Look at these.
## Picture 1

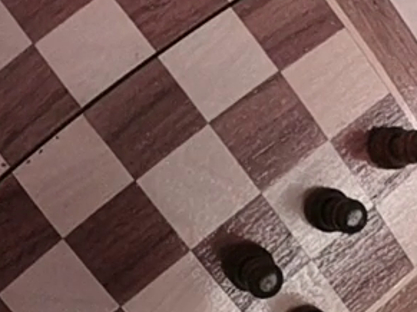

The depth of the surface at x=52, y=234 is 6.3 inches.
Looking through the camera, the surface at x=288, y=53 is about 6.8 inches away.
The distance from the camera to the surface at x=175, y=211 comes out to 6.6 inches.
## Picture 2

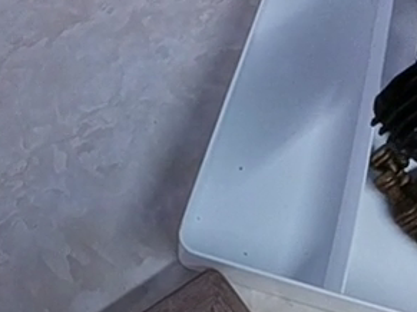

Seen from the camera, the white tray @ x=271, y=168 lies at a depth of 11.1 inches.
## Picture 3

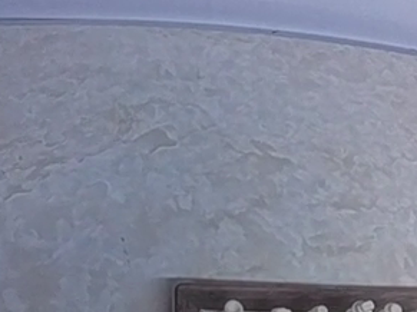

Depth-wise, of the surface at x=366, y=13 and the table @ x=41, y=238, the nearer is the table @ x=41, y=238.
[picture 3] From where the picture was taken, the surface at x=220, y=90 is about 22.6 inches away.
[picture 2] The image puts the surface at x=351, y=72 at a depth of 12.6 inches.
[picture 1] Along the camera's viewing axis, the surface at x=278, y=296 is 6.7 inches out.
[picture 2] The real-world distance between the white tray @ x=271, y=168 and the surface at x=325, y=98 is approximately 2.5 inches.
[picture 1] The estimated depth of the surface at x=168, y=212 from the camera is 6.6 inches.
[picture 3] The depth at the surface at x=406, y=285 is 17.8 inches.
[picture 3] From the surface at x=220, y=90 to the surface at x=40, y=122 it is 7.9 inches.
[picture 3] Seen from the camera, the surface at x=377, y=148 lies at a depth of 22.3 inches.
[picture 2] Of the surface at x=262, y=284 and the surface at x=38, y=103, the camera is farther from the surface at x=38, y=103.
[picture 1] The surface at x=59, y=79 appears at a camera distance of 6.4 inches.
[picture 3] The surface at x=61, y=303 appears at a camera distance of 15.1 inches.
